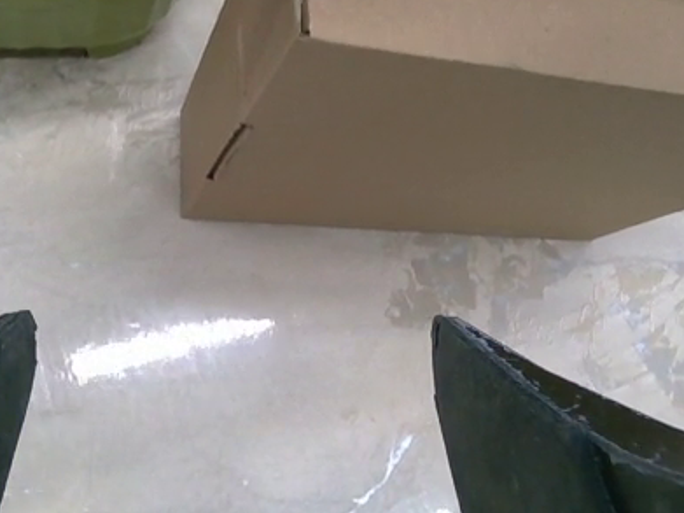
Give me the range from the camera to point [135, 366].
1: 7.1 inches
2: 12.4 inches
2: 12.4 inches

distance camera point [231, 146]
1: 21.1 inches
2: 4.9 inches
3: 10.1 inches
3: 10.1 inches

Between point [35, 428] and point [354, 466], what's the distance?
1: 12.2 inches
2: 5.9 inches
2: 5.9 inches

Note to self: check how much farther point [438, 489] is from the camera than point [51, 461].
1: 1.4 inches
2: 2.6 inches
2: 2.6 inches

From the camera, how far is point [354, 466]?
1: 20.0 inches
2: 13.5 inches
2: 13.5 inches

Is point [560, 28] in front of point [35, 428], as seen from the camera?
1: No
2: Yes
2: Yes

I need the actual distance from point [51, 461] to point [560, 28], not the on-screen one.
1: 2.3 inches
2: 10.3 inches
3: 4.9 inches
2: 10.3 inches

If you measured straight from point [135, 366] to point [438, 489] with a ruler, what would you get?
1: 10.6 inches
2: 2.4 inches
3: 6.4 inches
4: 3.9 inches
3: 6.4 inches

